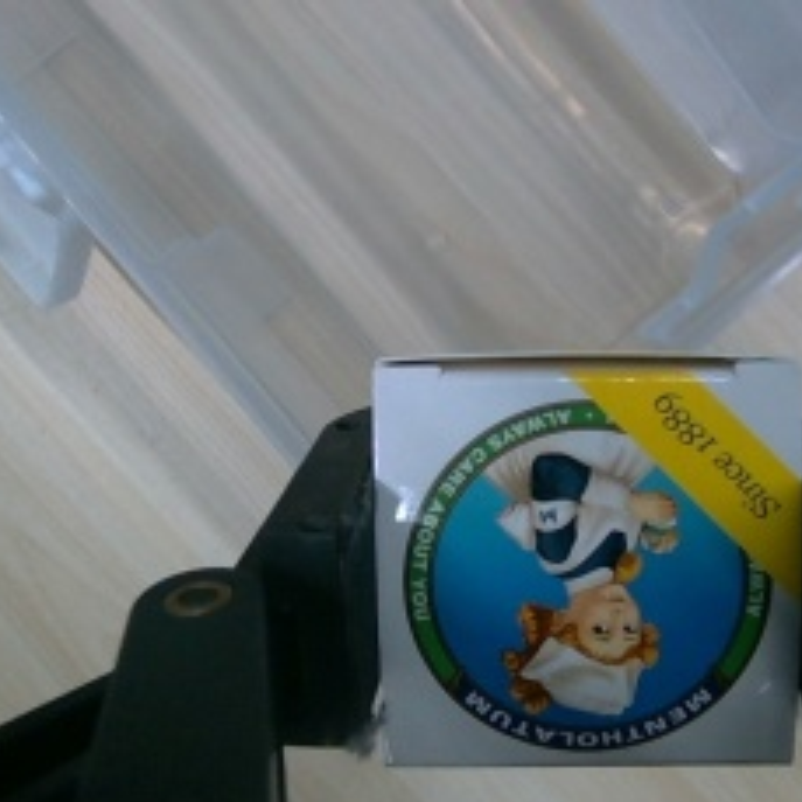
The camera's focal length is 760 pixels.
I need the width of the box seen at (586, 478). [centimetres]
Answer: 4.6 centimetres
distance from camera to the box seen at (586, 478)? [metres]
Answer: 0.082 metres
